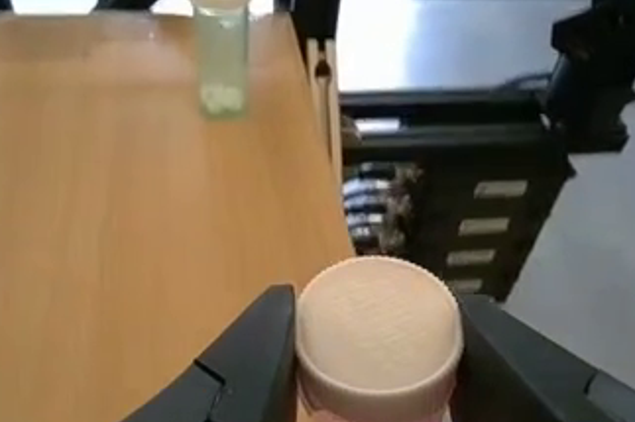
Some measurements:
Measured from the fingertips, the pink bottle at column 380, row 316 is 0.007m away.
